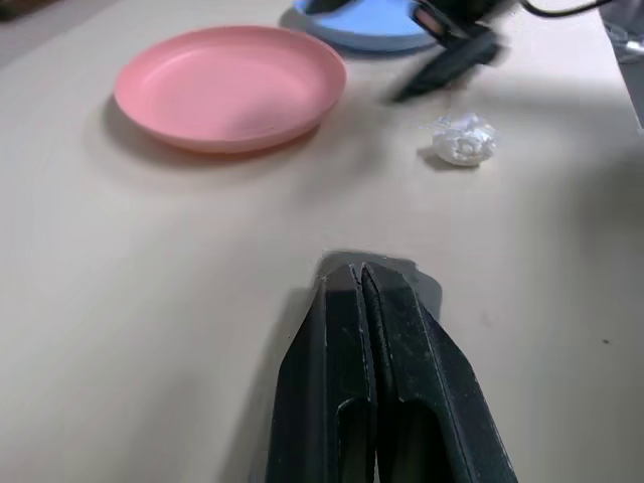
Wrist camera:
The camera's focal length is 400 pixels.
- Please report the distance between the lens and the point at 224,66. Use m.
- 0.375 metres
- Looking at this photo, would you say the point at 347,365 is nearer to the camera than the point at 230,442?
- yes
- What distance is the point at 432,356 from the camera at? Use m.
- 0.064 metres
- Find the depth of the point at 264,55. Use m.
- 0.378 metres
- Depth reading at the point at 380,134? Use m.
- 0.316 metres
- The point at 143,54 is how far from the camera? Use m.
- 0.343 metres
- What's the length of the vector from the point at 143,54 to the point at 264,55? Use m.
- 0.108 metres
